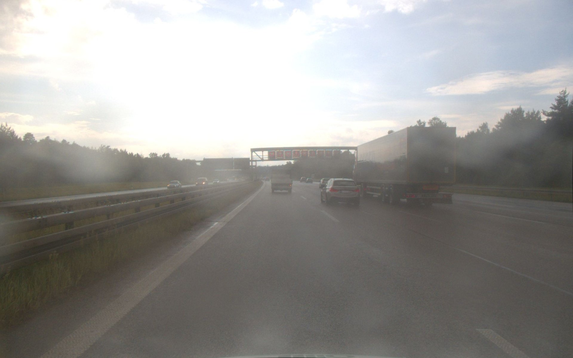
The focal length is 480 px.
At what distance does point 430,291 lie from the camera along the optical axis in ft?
22.1

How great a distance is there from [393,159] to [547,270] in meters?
15.9

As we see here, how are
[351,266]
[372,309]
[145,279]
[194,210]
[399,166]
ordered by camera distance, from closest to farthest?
[372,309], [145,279], [351,266], [194,210], [399,166]

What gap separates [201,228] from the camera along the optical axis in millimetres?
14655

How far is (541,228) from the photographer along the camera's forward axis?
49.5ft

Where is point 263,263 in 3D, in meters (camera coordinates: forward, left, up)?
(8.69, 0.50, -1.50)

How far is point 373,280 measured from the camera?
23.8 ft

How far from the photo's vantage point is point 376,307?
18.8ft

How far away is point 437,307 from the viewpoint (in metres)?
5.81

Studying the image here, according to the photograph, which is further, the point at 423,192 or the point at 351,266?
the point at 423,192

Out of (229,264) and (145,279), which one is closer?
(145,279)

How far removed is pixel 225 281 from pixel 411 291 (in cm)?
265

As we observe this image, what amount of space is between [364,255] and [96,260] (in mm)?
4984

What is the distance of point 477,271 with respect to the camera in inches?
320

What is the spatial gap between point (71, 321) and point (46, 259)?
63.2 inches

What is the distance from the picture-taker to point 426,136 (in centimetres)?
2368

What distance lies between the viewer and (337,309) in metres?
5.69

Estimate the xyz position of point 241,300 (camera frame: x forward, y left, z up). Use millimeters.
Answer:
(6202, 639, -1525)

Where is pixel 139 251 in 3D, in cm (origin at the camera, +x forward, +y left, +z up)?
(931, 293, -140)

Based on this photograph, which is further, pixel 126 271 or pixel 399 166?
pixel 399 166

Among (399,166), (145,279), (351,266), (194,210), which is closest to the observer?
(145,279)

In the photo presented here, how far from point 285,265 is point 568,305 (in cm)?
444

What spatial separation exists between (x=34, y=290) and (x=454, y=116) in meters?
21.5
